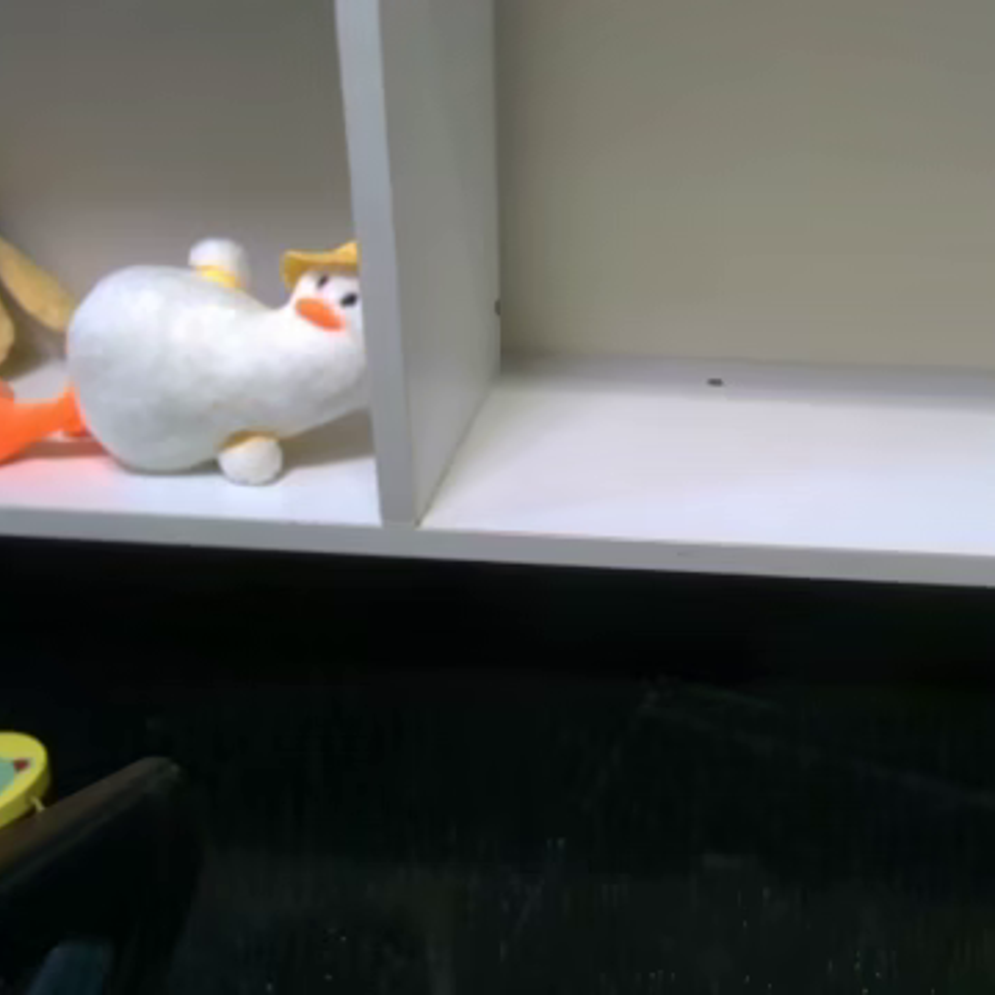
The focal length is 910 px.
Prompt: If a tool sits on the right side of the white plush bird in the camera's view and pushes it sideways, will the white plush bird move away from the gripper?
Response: yes

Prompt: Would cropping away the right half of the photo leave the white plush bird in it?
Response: yes

